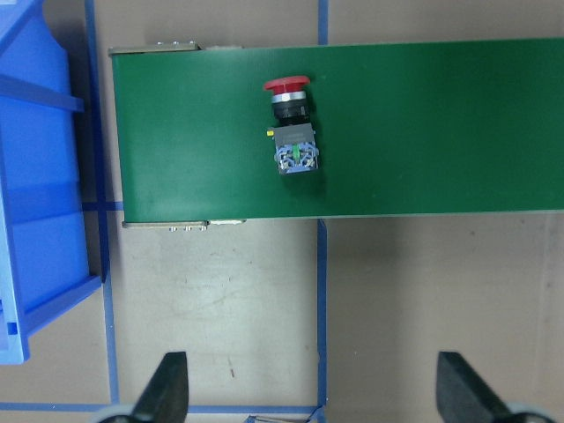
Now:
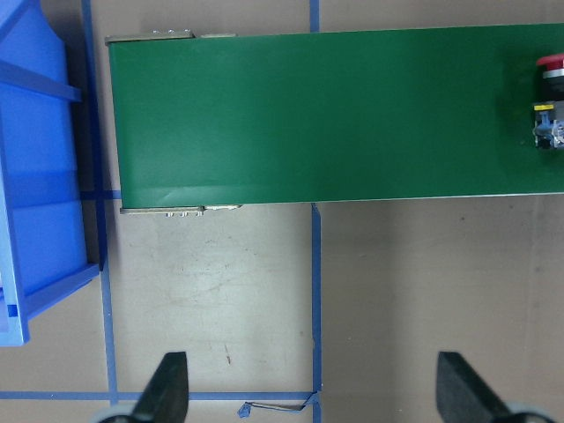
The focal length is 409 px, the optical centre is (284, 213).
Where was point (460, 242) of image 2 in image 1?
[469, 257]
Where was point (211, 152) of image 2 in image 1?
[215, 166]
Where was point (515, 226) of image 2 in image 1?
[525, 241]
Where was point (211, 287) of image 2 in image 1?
[215, 300]
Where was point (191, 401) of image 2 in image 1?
[193, 413]
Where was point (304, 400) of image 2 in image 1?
[309, 414]
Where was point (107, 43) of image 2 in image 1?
[110, 55]
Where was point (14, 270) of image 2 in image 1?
[14, 288]
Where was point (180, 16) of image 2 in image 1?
[184, 25]
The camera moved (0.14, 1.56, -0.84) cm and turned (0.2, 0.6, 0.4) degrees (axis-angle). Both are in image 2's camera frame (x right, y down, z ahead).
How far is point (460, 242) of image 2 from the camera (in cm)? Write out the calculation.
Same point in image 1: (469, 257)
Lens distortion: small
With the camera's turn undone = (469, 257) rotated by (-0.2, -0.6, -0.4) degrees = (464, 257)
Shift in y = 257 - 242 = 15 px
Pixels from centre = 257 - 213 = 44 px
Depth = (focal length * move down - pixels from centre * move ahead) / shift = (409 * 1.56 - 44 * (-0.84)) / 15 = (638.04 - (-36.96)) / 15 = 675 / 15 = 45.0 cm
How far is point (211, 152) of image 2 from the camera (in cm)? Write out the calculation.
Same point in image 1: (215, 166)
Lens distortion: small
With the camera's turn undone = (215, 166) rotated by (-0.2, -0.6, -0.4) degrees = (210, 168)
Shift in y = 168 - 152 = 16 px
Pixels from centre = 168 - 213 = -45 px
Depth = (focal length * move down - pixels from centre * move ahead) / shift = (409 * 1.56 - (-45) * (-0.84)) / 16 = (638.04 - 37.8) / 16 = 600.24 / 16 = 37.5 cm
